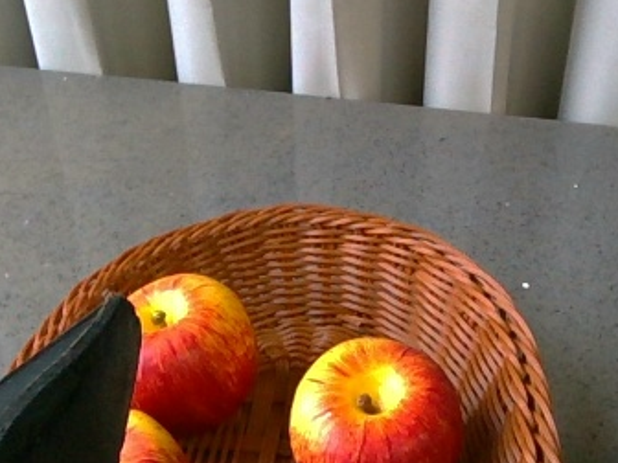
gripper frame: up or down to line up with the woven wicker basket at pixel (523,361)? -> Down.
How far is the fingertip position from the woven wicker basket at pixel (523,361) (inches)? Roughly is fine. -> 9 in.
